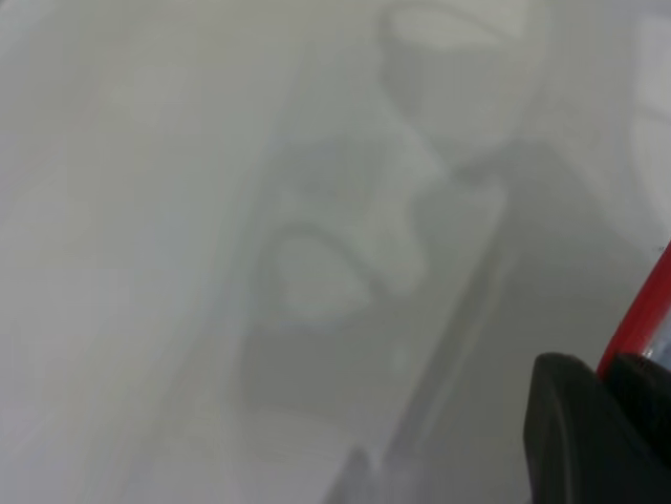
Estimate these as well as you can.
Question: How far away from the viewer does the surface at (196,195) sit?
Answer: ~9.3 in

Question: How far off is the surface at (124,373) from whoever took this picture?
Answer: ~8.1 in

Question: Depth of the surface at (217,72) from the viewer?
Answer: ~10.2 in

Question: From the camera, how far is the surface at (238,243)?
Answer: ~9.1 in

Question: Find the real distance, not the image one, between the surface at (196,195) and the surface at (31,382).
Answer: ~3.2 in

Question: At what distance from the camera does the surface at (31,382) appear?
Answer: ~7.9 in

Question: How much distance separates the camera from the surface at (198,56)?
Answer: ~10.2 in

